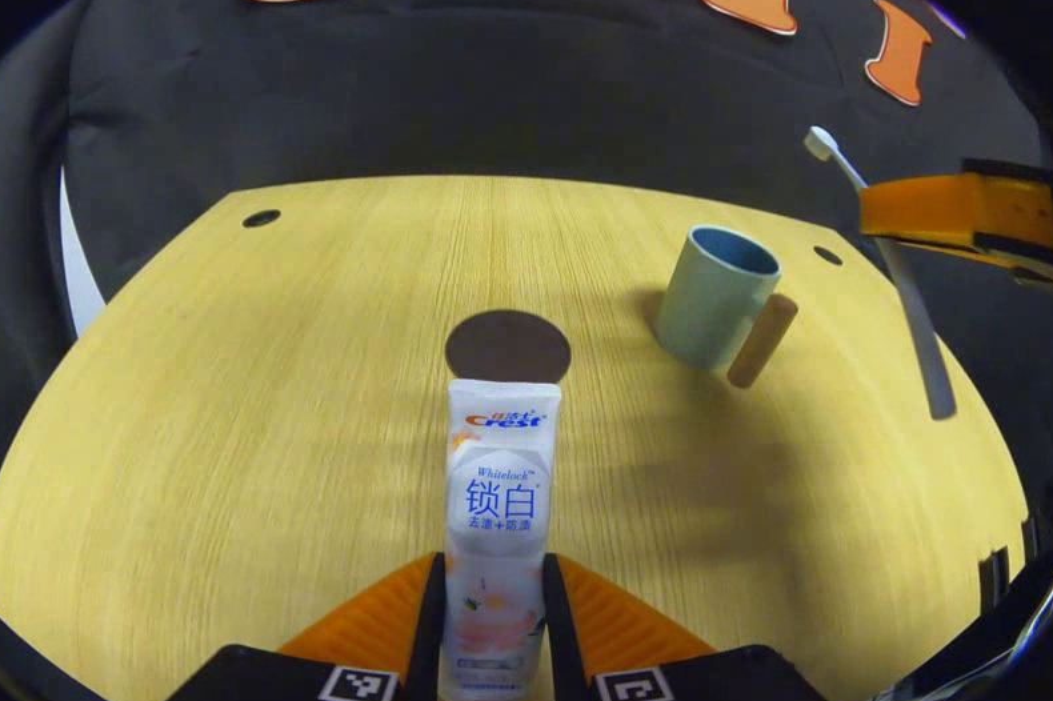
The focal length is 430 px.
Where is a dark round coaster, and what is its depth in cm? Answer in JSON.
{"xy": [504, 347], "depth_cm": 33.4}
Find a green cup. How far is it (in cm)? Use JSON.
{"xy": [724, 280], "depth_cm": 25.9}
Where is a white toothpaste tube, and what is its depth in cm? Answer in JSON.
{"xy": [499, 411], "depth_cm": 13.7}
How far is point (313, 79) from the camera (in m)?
0.41
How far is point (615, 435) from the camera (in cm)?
27.9
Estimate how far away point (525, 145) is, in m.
0.54
